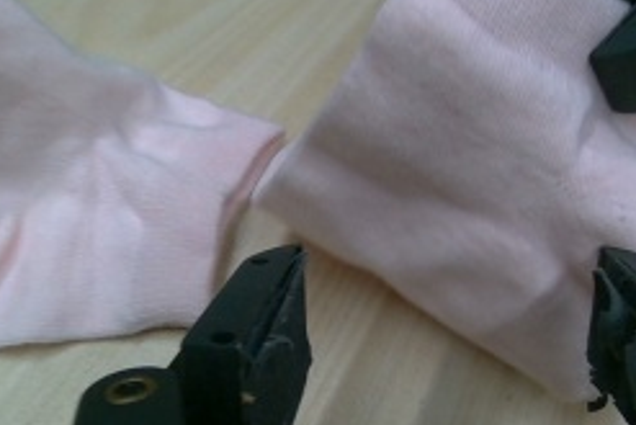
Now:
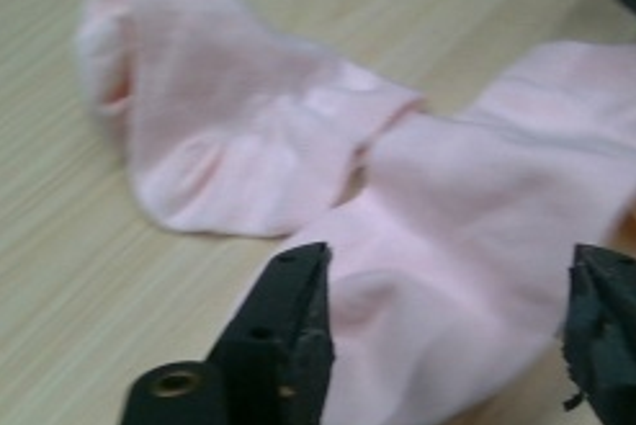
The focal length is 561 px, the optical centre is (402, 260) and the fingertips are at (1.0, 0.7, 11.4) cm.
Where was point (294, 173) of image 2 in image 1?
[146, 243]
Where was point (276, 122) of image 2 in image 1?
[101, 174]
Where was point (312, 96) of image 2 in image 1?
[143, 137]
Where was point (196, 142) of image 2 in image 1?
out of view
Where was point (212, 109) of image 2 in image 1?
out of view
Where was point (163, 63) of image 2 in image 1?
out of view
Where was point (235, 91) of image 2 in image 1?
[29, 136]
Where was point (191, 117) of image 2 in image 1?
out of view
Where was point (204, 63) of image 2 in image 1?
out of view
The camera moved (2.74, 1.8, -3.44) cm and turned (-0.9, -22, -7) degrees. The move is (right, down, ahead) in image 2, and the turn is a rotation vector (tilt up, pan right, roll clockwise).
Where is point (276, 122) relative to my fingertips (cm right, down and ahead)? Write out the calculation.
Same point in image 1: (101, 174)
Lens distortion: small
With the camera's turn undone = (101, 174) rotated by (0.9, 22, 7) degrees = (351, 155)
Parallax in x = 351 - 276 = 75 px
Pixels from centre = 351 - 402 = -51 px
Depth = (focal length × move right - pixels from centre × move ahead) / parallax = (561 × 2.74 - (-51) × (-3.44)) / 75 = (1537.14 - 175.44) / 75 = 1361.7 / 75 = 18.2 cm
Right of the camera = (x - centre x) × depth / focal length = (276 - 402) × 18.2 / 561 = -4.1 cm
Down from the camera = (y - centre y) × depth / focal length = (122 - 260) × 18.2 / 561 = -4.5 cm
Offset = (right, down, depth) - fingertips = (-4.1, -4.5, 18.2) - (1.0, 0.7, 11.4) = (-5.1, -5.2, 6.8) cm
Would closing now pinch that exact spot? no
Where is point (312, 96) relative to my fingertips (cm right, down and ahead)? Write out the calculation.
Same point in image 1: (143, 137)
Lens distortion: small
With the camera's turn undone = (143, 137) rotated by (0.9, 22, 7) degrees = (389, 123)
Parallax in x = 389 - 312 = 77 px
Pixels from centre = 389 - 402 = -13 px
Depth = (focal length × move right - pixels from centre × move ahead) / parallax = (561 × 2.74 - (-13) × (-3.44)) / 77 = (1537.14 - 44.72) / 77 = 1492.42 / 77 = 19.4 cm
Right of the camera = (x - centre x) × depth / focal length = (312 - 402) × 19.4 / 561 = -3.1 cm
Down from the camera = (y - centre y) × depth / focal length = (96 - 260) × 19.4 / 561 = -5.7 cm
Offset = (right, down, depth) - fingertips = (-3.1, -5.7, 19.4) - (1.0, 0.7, 11.4) = (-4.1, -6.4, 8.0) cm
Would closing now pinch that exact spot? no
